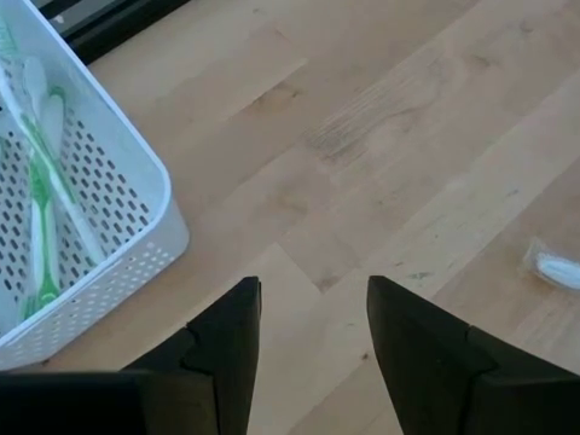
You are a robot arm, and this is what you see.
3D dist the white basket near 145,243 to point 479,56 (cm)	28.7
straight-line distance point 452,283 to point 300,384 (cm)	11.6
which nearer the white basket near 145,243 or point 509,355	point 509,355
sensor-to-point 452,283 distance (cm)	25.5
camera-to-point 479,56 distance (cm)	31.1
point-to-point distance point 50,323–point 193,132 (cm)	16.0
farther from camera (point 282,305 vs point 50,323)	point 282,305
